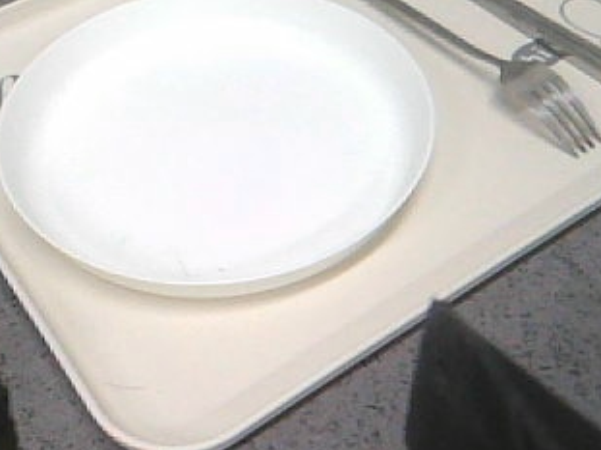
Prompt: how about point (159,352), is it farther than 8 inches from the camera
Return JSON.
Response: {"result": true}

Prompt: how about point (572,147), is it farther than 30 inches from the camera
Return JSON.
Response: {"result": false}

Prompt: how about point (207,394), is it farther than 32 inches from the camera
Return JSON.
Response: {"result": false}

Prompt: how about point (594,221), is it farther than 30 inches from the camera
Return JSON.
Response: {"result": false}

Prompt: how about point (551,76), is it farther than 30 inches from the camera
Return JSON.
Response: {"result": false}

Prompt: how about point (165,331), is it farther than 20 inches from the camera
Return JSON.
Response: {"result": false}

